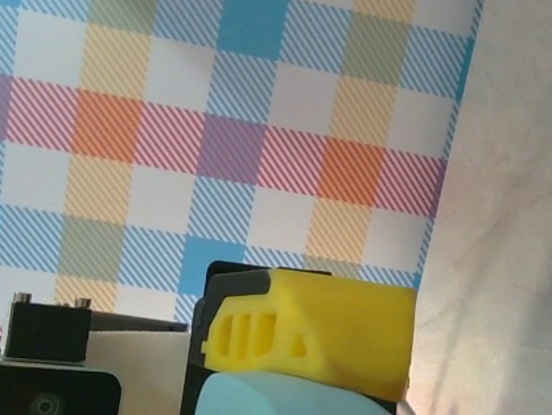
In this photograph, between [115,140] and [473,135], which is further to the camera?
[115,140]

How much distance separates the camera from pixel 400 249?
77.8 cm

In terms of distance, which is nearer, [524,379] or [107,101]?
[524,379]

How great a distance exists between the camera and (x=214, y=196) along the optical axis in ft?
2.462

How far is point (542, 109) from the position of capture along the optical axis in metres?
0.506

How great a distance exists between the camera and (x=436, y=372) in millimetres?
618

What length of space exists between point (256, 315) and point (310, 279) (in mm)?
17

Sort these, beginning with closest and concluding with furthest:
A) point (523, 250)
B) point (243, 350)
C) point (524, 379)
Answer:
1. point (243, 350)
2. point (524, 379)
3. point (523, 250)

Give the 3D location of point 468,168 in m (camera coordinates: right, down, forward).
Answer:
(0.238, -0.048, 0.643)

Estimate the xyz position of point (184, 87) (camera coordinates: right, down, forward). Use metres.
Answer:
(-0.127, -0.164, 0.736)

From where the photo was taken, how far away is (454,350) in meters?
0.583

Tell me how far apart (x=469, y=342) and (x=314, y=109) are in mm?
382

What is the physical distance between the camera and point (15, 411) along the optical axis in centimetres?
13.5

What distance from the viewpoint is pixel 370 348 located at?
0.093 metres

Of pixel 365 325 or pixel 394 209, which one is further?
pixel 394 209

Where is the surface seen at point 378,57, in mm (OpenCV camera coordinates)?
(145, -211, 752)

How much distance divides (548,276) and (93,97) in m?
0.604

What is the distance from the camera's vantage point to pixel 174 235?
751 millimetres

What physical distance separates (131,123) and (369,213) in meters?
0.362

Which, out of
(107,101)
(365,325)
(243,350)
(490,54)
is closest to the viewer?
(365,325)

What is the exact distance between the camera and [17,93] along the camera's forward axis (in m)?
0.722

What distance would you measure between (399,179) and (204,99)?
303 millimetres

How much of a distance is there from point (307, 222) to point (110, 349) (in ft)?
1.996
